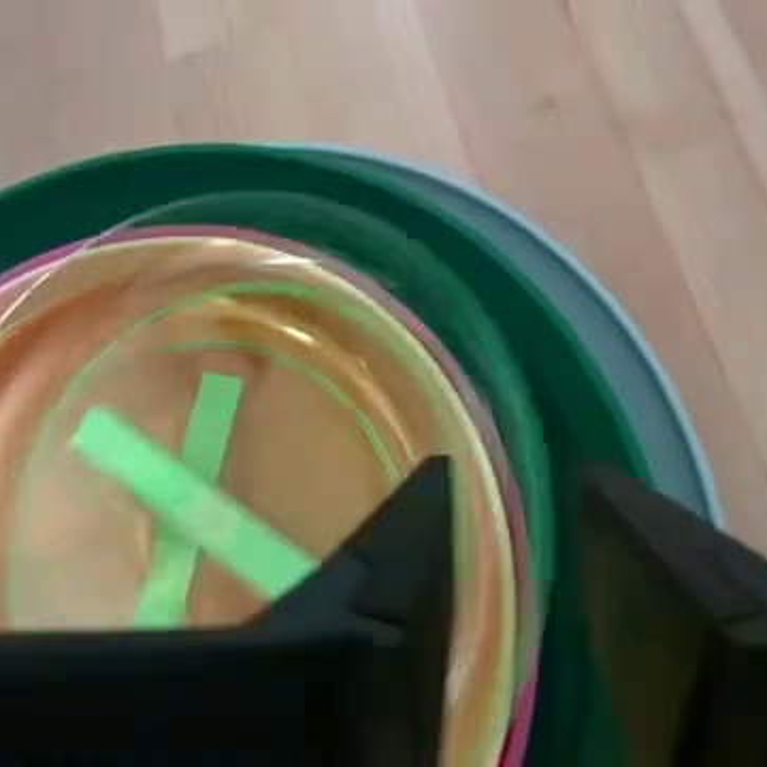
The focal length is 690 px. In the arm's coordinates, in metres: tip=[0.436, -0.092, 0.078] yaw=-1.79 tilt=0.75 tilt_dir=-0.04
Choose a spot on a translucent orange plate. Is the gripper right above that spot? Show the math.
Translucent orange plate: at (186, 491)
Going straight down, the gripper lands at: (522, 538)
Error right in the image ≈ -0.085 m
Error up in the image ≈ 0.016 m
Image right, in the arm's axes = (cos(yaw), sin(yaw)) = (cos(-1.79), sin(-1.79)) = (-0.217, -0.976)
Image up, in the arm's axes = (-sin(yaw), cos(yaw)) = (0.976, -0.217)
Move = error right × image right + error up × image up = -0.085 × (-0.217, -0.976) + 0.016 × (0.976, -0.217) = (0.034, 0.079) m
Goal = tip + move = (0.436, -0.092) + (0.034, 0.079) = (0.470, -0.013) m
Distance to move = √(0.034² + 0.079²) = 0.086 m
Lined up (within 0.02 m)? 0.086 ≥ 0.02, so no
